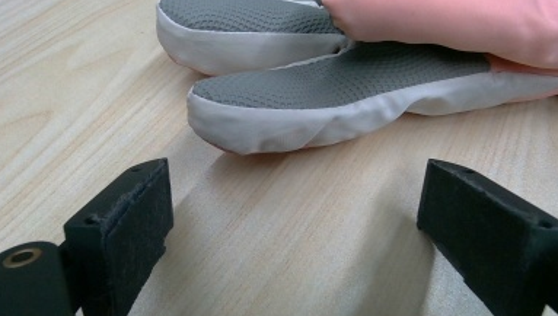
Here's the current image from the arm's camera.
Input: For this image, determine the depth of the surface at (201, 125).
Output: 9.4 cm
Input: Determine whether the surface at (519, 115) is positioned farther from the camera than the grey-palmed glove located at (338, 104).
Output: Yes
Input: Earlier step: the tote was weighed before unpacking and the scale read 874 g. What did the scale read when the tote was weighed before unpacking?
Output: The scale read 874 g.
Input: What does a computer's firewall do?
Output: Filters network traffic
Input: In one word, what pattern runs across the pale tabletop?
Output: Woodgrain
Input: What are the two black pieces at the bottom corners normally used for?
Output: Gripping and holding things
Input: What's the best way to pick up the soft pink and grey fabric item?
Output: Pinch a fold of its fabric
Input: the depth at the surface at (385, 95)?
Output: 10.5 cm
